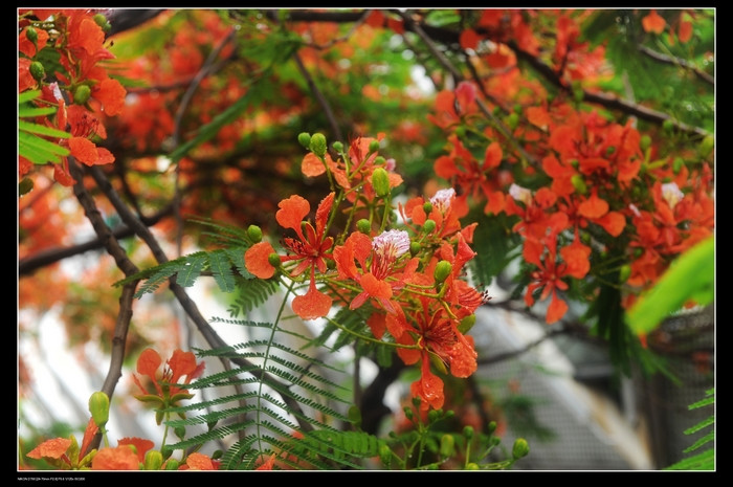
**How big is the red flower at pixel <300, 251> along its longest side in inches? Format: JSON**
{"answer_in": 4.1}

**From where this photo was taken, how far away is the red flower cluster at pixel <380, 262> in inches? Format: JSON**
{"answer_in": 35.8}

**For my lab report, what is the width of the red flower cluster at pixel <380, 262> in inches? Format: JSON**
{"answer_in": 8.9}

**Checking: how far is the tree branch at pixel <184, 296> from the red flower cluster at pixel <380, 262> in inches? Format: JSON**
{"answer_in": 10.1}

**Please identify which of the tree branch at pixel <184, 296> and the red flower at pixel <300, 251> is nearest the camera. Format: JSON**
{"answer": "red flower"}

